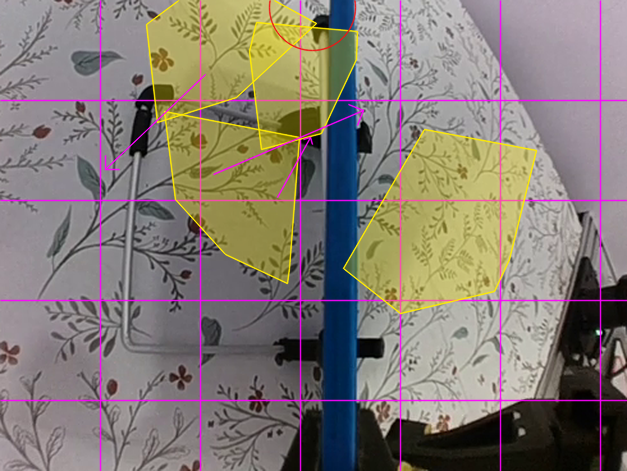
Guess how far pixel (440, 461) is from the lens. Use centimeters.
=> approx. 16.5cm
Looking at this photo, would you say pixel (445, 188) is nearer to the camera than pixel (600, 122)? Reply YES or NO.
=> YES
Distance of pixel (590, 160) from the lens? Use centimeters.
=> approx. 62.1cm
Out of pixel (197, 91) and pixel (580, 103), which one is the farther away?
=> pixel (580, 103)
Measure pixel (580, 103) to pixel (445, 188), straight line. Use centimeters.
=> approx. 37.3cm
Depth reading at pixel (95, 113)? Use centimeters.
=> approx. 22.2cm
